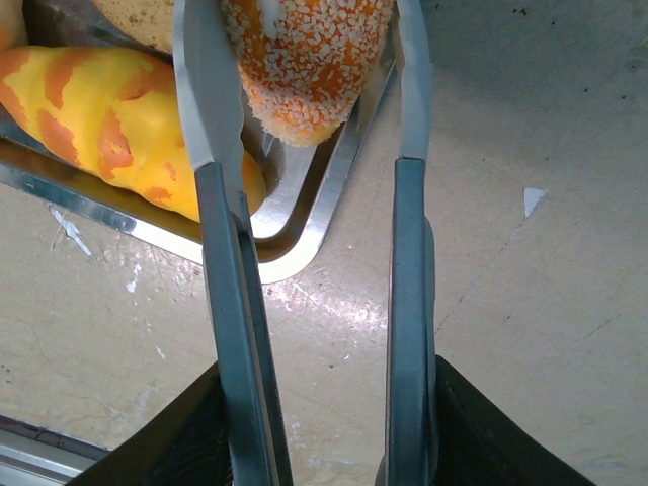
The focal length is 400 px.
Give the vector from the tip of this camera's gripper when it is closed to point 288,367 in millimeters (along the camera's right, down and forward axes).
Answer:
(-22, 40, 134)

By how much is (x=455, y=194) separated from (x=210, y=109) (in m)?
0.126

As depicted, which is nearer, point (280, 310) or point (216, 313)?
point (216, 313)

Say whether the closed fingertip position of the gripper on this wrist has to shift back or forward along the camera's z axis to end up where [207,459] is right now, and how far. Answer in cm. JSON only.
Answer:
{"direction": "back", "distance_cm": 2.4}

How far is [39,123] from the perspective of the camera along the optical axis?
0.541 feet

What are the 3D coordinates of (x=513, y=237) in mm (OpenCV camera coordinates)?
(91, -2, 190)

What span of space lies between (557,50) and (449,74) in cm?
4.5

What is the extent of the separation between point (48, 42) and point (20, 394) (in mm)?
224

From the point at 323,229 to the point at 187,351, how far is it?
116 millimetres

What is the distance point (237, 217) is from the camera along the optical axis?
0.292ft

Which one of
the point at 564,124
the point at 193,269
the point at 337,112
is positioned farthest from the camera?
the point at 193,269

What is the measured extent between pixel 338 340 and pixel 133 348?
126 millimetres

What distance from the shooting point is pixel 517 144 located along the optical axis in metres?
0.178

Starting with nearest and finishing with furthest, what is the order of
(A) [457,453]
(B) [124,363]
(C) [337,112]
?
(A) [457,453]
(C) [337,112]
(B) [124,363]

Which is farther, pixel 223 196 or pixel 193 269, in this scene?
pixel 193 269

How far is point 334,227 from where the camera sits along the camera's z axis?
201mm

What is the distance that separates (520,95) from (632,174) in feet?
0.203

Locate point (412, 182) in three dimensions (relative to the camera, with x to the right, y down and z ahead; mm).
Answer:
(19, -12, 85)

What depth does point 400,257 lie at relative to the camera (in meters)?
0.081

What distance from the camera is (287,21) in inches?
4.95

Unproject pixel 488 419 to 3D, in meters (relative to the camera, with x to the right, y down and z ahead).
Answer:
(0.026, 0.029, 0.063)

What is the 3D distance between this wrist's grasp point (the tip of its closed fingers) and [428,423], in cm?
2.7

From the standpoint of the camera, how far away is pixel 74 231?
0.221m

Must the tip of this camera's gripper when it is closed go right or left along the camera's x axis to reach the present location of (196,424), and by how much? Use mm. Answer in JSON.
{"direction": "left", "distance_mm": 23}

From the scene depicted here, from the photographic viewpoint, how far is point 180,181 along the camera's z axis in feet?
0.549

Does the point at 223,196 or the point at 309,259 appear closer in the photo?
the point at 223,196

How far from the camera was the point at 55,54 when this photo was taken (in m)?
0.163
